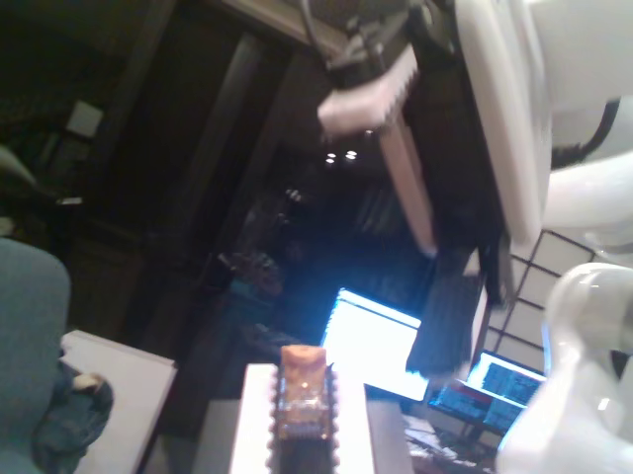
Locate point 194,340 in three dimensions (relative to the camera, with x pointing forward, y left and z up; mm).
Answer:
(2498, 510, -407)

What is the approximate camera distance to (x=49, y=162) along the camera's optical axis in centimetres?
235.0

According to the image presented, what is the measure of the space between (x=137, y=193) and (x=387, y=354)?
1.172 m

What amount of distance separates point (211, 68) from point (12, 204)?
93.8 centimetres

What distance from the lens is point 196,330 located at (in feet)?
8.205

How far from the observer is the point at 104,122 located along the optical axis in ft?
7.852

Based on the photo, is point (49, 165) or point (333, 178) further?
point (333, 178)

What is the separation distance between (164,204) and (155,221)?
7.7cm

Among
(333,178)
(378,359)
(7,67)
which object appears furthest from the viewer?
(333,178)

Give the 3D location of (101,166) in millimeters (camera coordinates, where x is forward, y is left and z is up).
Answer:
(2394, 853, 297)

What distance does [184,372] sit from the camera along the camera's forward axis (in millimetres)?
2485

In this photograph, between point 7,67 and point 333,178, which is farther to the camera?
point 333,178

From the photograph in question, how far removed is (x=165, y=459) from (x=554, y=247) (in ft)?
6.590

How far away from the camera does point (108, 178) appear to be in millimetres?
2401

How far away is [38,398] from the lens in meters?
1.473

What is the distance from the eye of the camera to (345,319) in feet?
6.752

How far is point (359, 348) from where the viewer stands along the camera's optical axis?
6.832 ft
